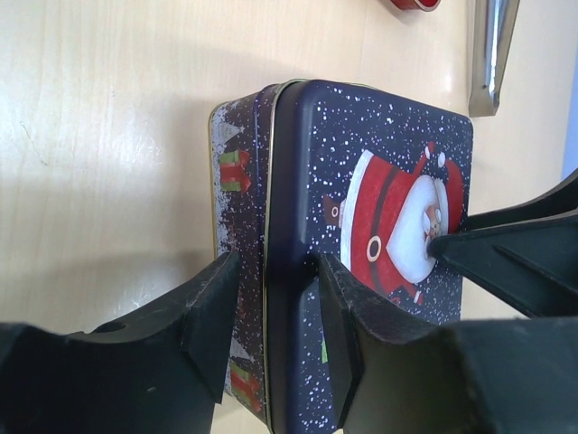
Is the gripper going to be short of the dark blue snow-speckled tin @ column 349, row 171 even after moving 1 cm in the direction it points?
yes

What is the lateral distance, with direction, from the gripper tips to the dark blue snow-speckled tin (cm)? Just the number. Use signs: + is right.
+3.1

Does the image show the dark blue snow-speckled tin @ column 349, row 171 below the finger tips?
no

